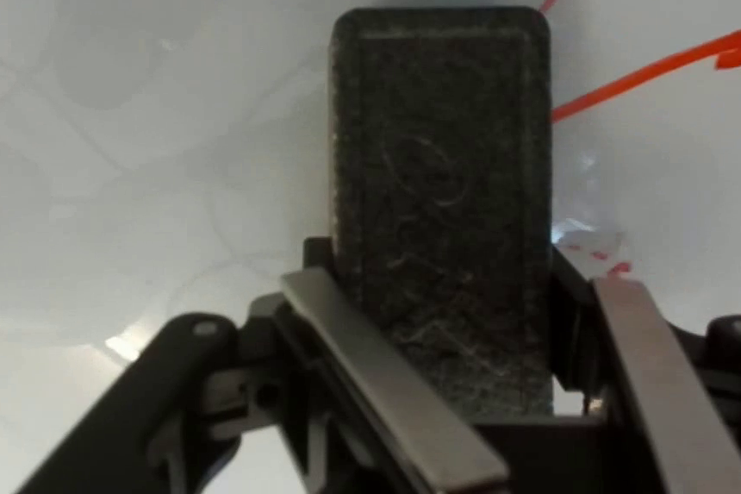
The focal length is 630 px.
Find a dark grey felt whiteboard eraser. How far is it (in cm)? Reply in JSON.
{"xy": [438, 70], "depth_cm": 13.9}
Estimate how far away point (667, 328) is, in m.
0.113
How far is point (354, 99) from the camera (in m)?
0.139
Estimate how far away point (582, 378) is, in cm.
13.4
